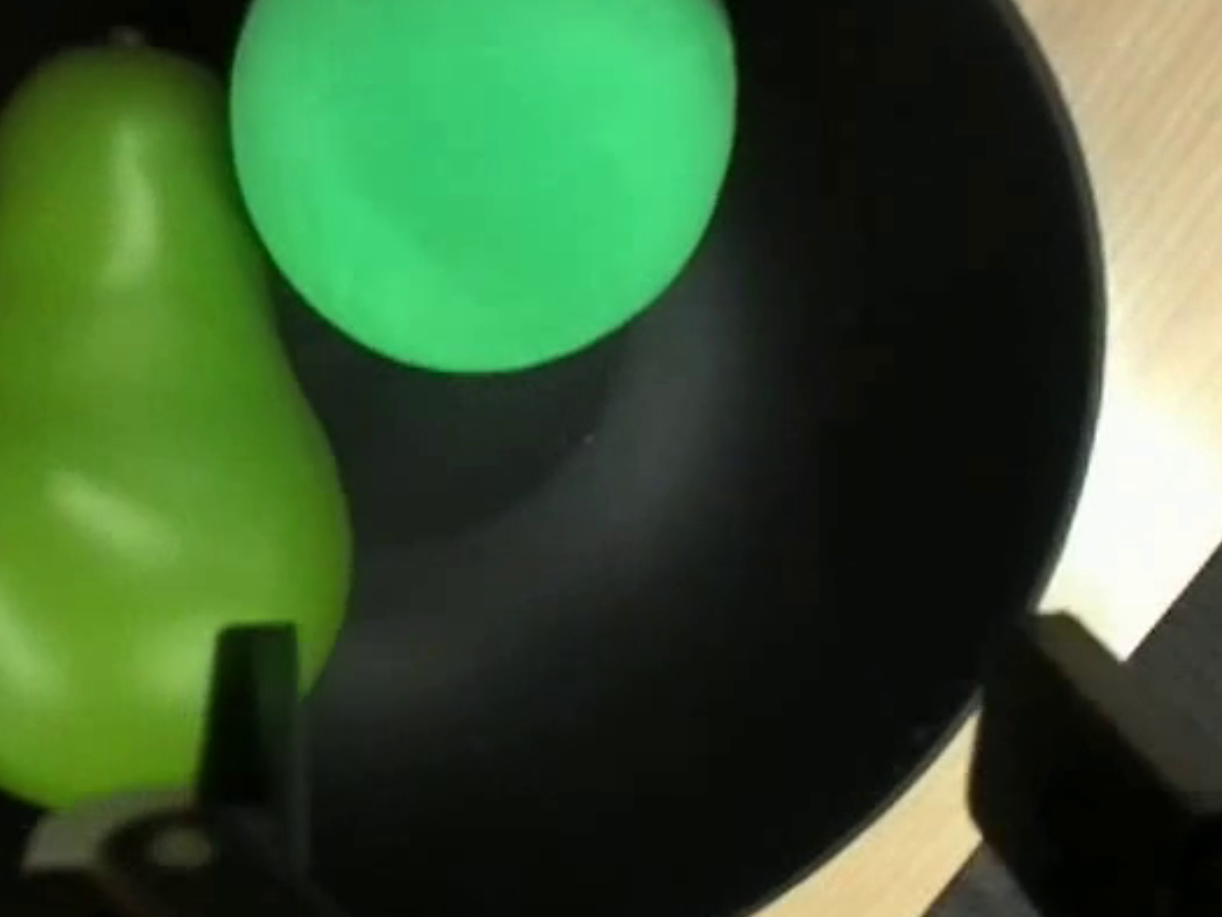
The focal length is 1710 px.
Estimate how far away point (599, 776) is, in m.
0.260
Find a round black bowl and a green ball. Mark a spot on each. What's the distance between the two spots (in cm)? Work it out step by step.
Round black bowl: at (704, 529), depth: about 26.0 cm
Green ball: at (487, 82), depth: about 18.0 cm
Difference across the image: about 5.4 cm
Depth difference = 26.0 - 18.0 = 8.0 cm
Distance = sqrt(difference across the image^2 + depth difference^2) = sqrt(5.4^2 + 8.0^2) = 9.7 cm
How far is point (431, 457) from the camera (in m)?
0.264
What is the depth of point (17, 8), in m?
0.197
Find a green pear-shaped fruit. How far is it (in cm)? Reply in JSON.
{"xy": [94, 489], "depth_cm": 19.8}
